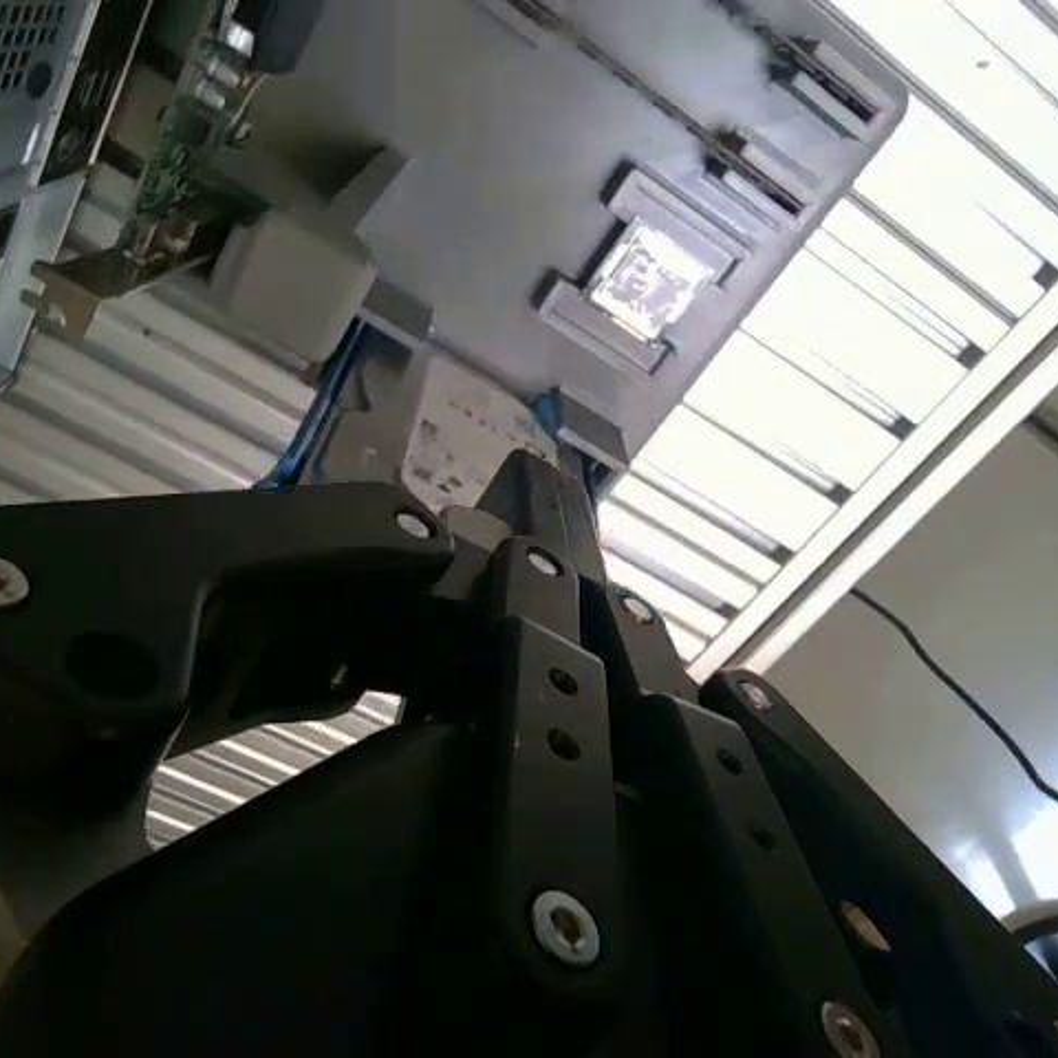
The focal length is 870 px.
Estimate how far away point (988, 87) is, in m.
0.310
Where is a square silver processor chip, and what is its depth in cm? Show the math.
Pixel: (651, 281)
Edge pixels: (620, 324), (677, 243)
Apparent size = √((677 − 620)² + (324 − 243)²) = 99 px
Real size ≈ 3.6 cm
Depth = focal length × real size / apparent size = 870 × 3.6 / 99 = 31.6 cm
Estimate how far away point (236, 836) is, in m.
0.067
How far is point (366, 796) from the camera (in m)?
0.076
